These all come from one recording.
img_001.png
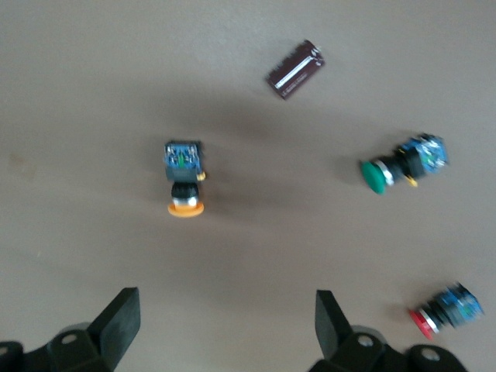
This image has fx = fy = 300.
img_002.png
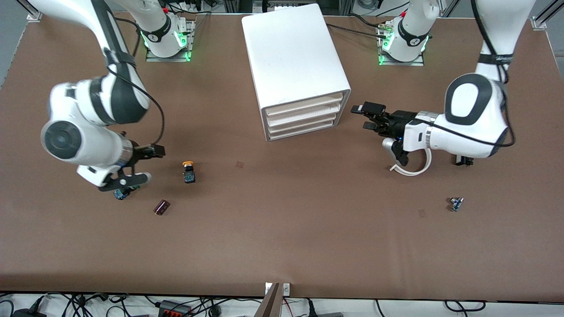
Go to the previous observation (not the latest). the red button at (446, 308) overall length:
8cm.
